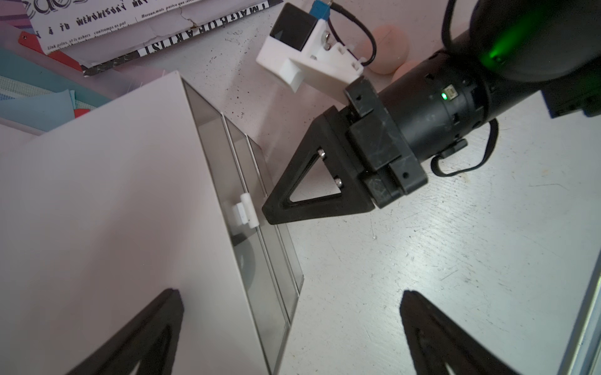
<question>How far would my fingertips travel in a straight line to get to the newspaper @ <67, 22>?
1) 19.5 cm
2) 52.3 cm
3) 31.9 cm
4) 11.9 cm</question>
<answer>3</answer>
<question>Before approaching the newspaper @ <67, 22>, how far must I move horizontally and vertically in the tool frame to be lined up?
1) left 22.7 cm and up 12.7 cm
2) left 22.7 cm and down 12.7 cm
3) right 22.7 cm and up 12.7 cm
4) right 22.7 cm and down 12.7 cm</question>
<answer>1</answer>
